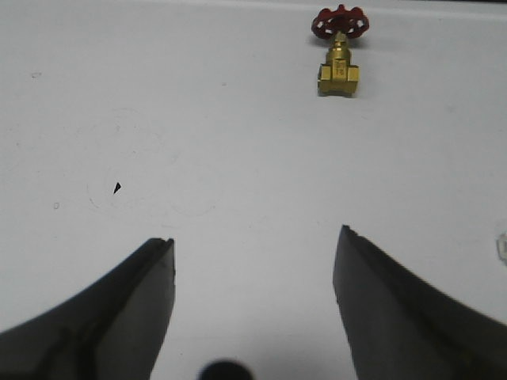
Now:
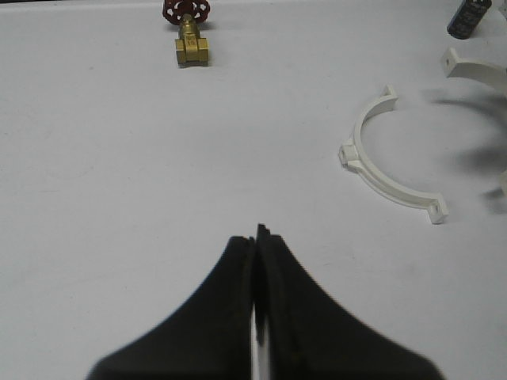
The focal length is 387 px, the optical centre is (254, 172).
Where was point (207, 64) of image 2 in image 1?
[352, 95]
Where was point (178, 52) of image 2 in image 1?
[323, 80]
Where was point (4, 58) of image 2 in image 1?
[138, 58]
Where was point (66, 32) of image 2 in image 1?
[203, 34]
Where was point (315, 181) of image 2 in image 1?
[465, 277]
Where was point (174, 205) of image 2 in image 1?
[295, 272]
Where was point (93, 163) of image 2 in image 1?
[215, 202]
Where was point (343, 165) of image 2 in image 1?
[501, 258]
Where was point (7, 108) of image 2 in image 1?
[137, 120]
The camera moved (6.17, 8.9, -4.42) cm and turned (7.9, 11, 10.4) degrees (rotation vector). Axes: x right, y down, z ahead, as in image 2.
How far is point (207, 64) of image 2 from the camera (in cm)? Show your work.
In image 1: (352, 95)
Lens distortion: small
Without the rotation = (352, 95) rotated by (-7.9, -11, -10.4) degrees = (265, 141)
Disparity in y = 141 - 64 = 77 px
Pixels from centre = 141 - 172 = -31 px
Depth = (focal length · move down - pixels from centre · move ahead) / disparity = (387 · 8.9 - (-31) · (-4.42)) / 77 = (3444.3 - 137.02) / 77 = 3307.28 / 77 = 43.0 cm
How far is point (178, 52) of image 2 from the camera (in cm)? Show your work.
In image 1: (323, 80)
Lens distortion: small
Without the rotation = (323, 80) rotated by (-7.9, -11, -10.4) degrees = (235, 132)
Disparity in y = 132 - 52 = 80 px
Pixels from centre = 132 - 172 = -40 px
Depth = (focal length · move down - pixels from centre · move ahead) / disparity = (387 · 8.9 - (-40) · (-4.42)) / 80 = (3444.3 - 176.8) / 80 = 3267.5 / 80 = 40.8 cm
